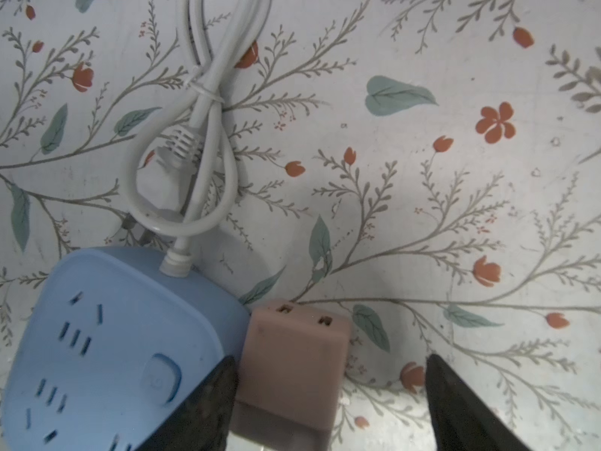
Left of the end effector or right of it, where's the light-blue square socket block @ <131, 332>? Left.
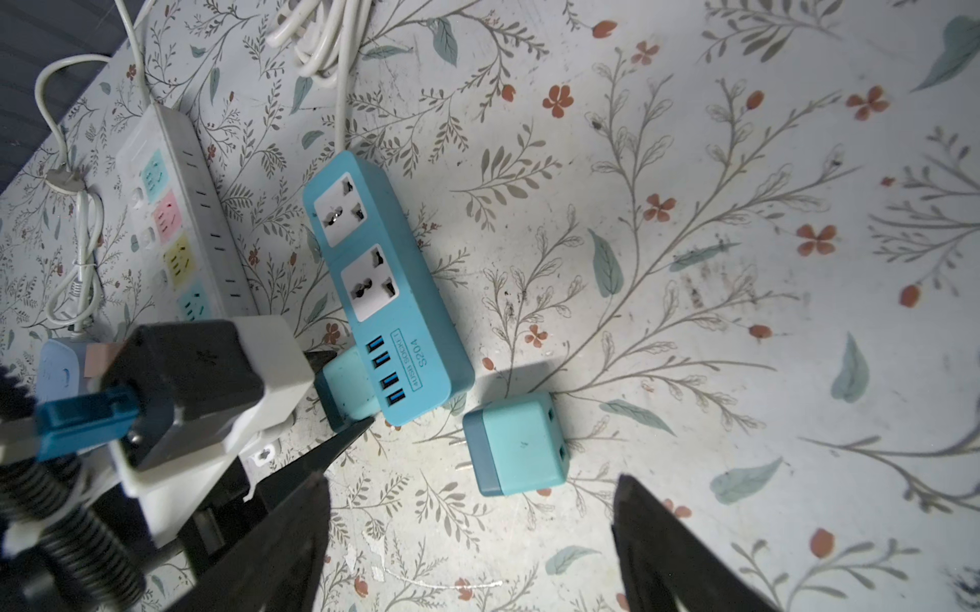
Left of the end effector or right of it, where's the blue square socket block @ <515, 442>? Right.
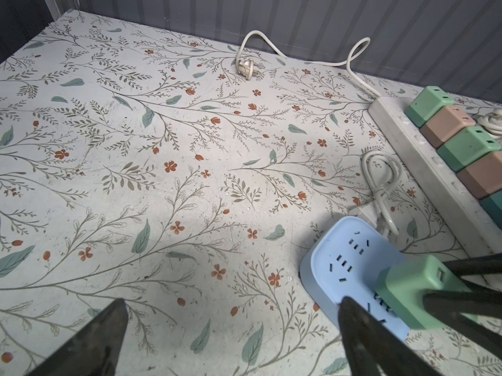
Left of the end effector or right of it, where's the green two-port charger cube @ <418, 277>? Right.
